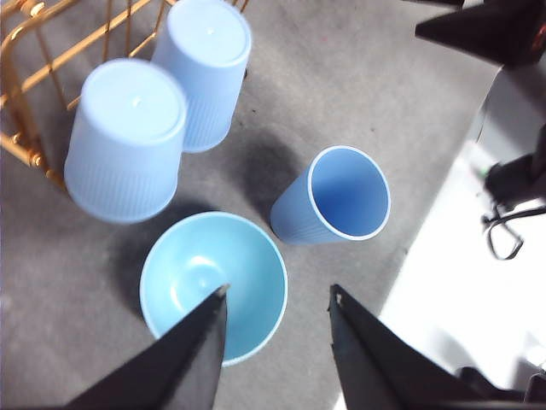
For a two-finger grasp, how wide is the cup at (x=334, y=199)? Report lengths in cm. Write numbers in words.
Eleven centimetres.
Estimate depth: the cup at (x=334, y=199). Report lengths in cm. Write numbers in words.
Thirty-nine centimetres.
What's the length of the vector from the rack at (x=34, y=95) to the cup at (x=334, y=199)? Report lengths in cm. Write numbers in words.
Twenty-nine centimetres.
